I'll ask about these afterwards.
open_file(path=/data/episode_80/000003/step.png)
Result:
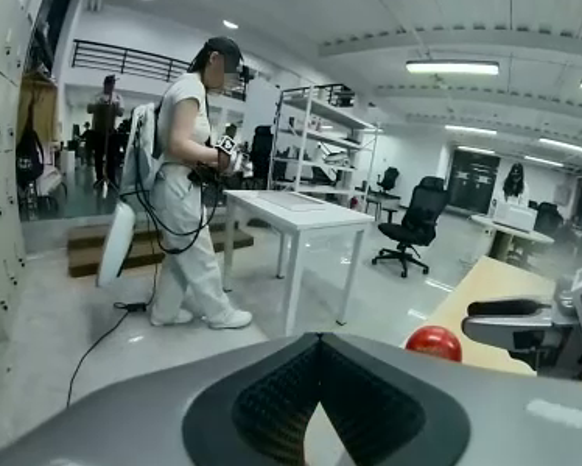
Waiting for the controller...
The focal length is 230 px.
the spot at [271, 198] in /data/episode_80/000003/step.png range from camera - 1.4 m
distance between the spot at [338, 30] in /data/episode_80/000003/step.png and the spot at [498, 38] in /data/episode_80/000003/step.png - 1.9 m
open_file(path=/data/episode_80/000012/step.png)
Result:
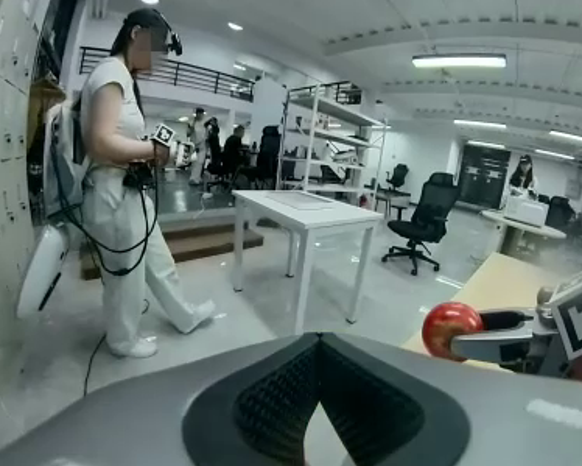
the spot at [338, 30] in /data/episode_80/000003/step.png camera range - 2.4 m
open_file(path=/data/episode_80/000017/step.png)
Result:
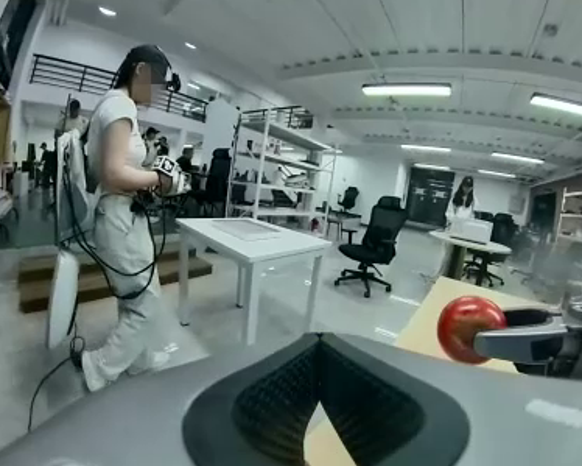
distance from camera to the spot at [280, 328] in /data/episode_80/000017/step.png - 1.7 m
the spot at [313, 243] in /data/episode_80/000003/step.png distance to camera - 2.9 m
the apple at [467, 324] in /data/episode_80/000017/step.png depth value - 0.2 m
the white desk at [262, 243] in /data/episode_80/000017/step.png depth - 1.1 m
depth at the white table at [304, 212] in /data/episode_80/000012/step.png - 1.1 m
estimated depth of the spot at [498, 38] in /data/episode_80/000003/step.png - 1.4 m
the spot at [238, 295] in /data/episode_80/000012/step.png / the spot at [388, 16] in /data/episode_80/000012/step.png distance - 3.3 m
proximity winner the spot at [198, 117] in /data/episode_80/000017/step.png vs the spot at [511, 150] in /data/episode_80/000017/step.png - The spot at [511, 150] in /data/episode_80/000017/step.png
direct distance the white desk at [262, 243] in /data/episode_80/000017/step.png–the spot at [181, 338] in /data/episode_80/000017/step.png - 0.9 m
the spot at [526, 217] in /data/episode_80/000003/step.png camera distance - 1.7 m
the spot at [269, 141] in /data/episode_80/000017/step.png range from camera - 3.1 m
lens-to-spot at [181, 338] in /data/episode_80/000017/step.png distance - 1.4 m
